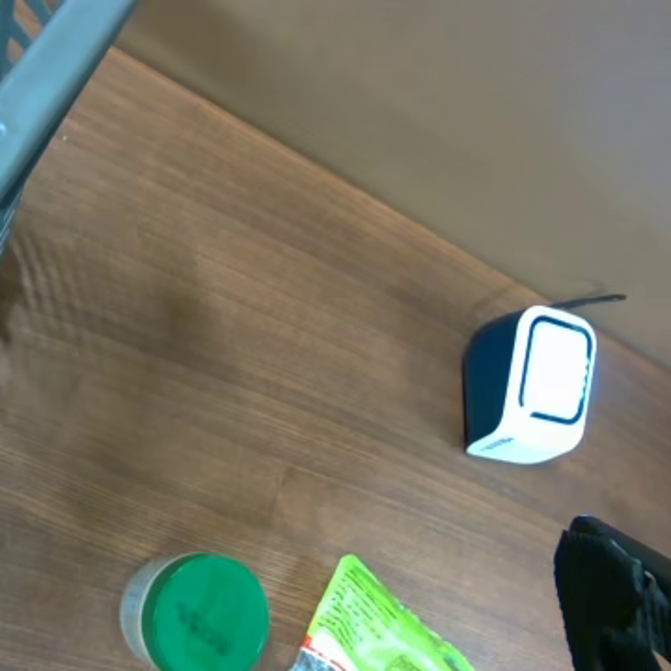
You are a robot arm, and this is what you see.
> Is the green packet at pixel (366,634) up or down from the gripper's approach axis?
Down
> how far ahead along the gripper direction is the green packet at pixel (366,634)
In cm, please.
Around 21.1 centimeters
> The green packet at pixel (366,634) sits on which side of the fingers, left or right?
Right
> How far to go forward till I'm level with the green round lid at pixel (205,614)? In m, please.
Around 0.152 meters
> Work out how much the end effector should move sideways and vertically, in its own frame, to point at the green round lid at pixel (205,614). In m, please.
Left by 0.027 meters, then down by 0.200 meters
